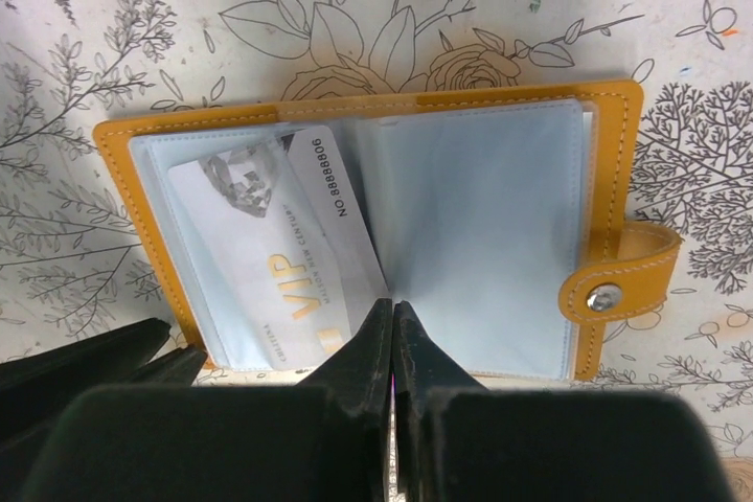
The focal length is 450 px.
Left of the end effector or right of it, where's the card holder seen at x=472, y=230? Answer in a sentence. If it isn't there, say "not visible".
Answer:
It's right for the card holder seen at x=472, y=230.
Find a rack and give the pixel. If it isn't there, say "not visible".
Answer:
not visible
